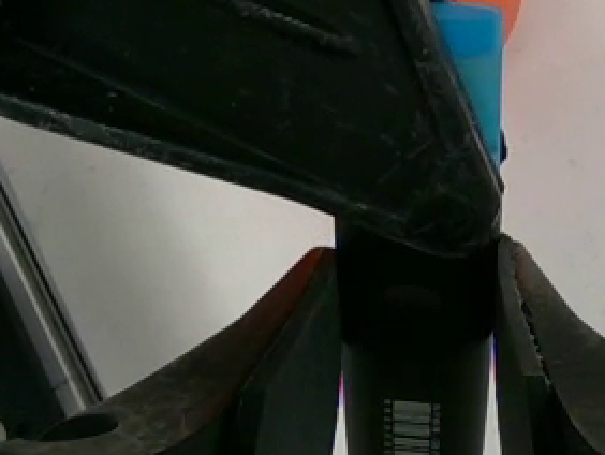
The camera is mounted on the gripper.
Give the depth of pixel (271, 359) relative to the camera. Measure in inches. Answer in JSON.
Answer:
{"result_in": 3.8}
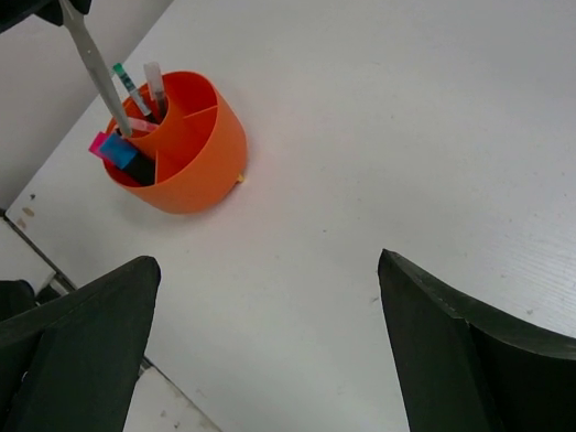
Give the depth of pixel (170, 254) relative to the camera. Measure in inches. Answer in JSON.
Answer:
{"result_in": 20.0}
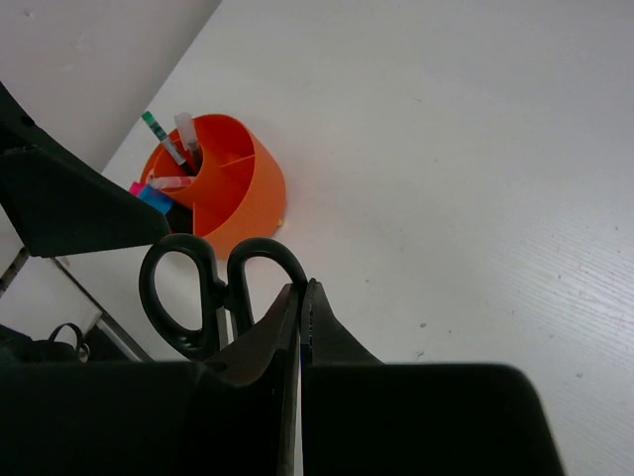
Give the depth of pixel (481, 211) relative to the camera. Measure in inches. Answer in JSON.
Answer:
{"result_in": 15.0}
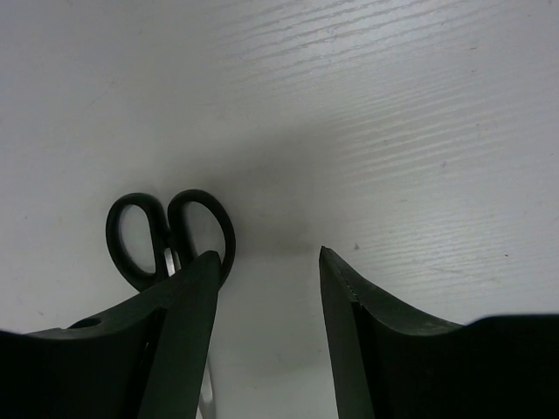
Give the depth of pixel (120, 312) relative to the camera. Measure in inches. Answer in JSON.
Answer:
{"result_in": 3.2}
